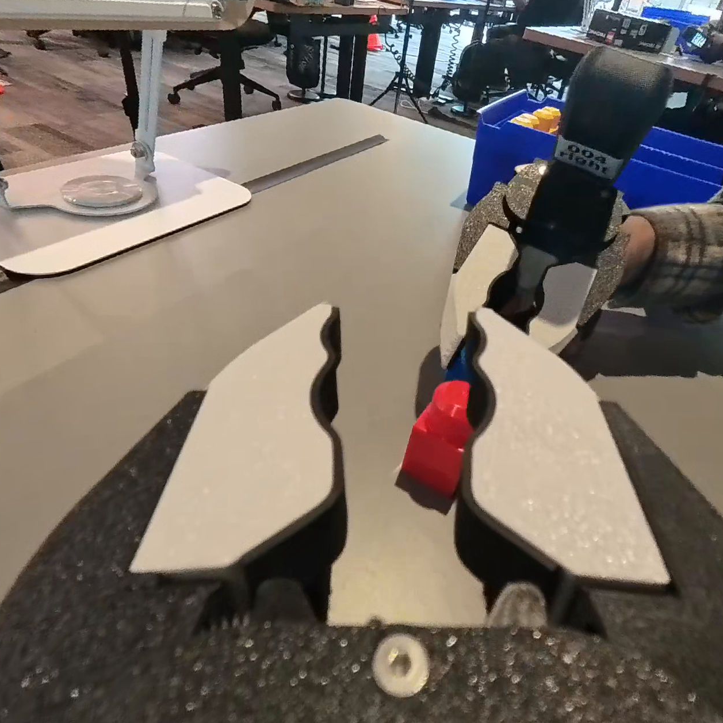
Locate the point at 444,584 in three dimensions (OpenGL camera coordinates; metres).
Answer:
(0.040, -0.102, -0.214)

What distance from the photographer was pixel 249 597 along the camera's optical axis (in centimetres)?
6.8

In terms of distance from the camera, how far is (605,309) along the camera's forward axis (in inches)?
15.92

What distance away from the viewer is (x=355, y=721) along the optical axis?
0.153ft

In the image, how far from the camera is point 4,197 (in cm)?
39.5

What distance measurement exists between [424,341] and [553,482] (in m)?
0.27

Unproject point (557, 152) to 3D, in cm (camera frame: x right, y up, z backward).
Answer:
(12.2, 12.8, -26.8)

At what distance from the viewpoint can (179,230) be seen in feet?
1.39

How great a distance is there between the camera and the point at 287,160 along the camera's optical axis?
1.907ft

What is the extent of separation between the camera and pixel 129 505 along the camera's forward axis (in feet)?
0.24

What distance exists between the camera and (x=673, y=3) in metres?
4.36

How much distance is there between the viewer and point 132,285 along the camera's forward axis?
1.167 ft

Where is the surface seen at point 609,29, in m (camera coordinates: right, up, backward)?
(0.910, 1.205, -1.549)
